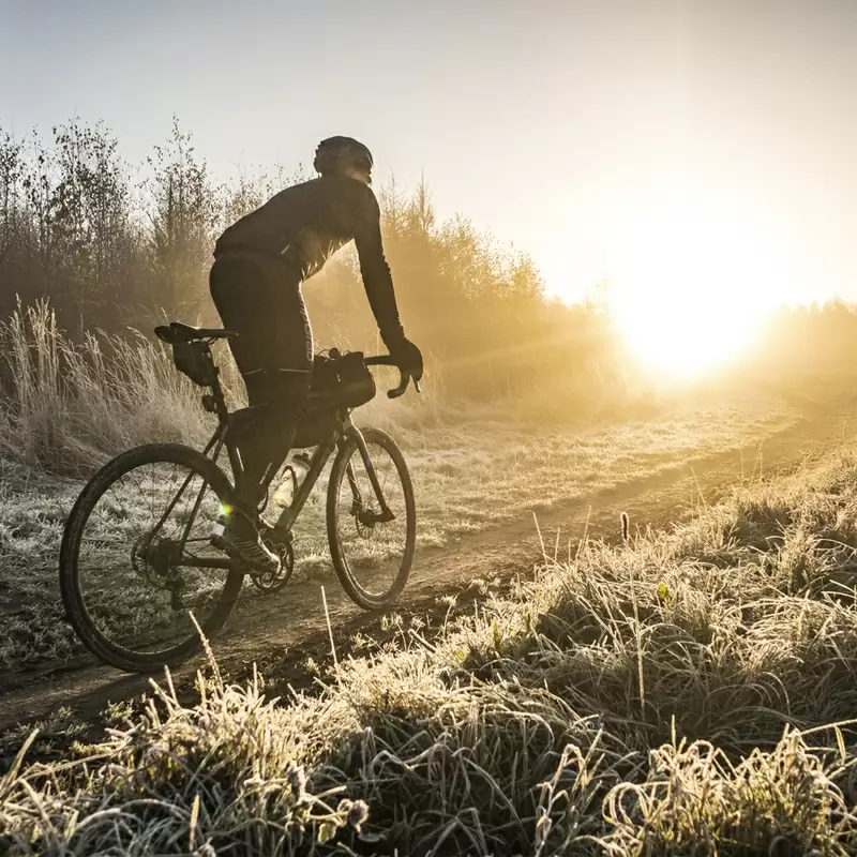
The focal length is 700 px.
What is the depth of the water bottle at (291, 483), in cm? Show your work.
Opposite edges: (303, 451), (279, 508)
True span ≈ 31.2 cm
Apparent span = √((303 - 279)² + (508 - 451)²) = 62 px
Depth = focal length · true span / apparent span = 700 · 31.2 / 62 = 352.3 cm
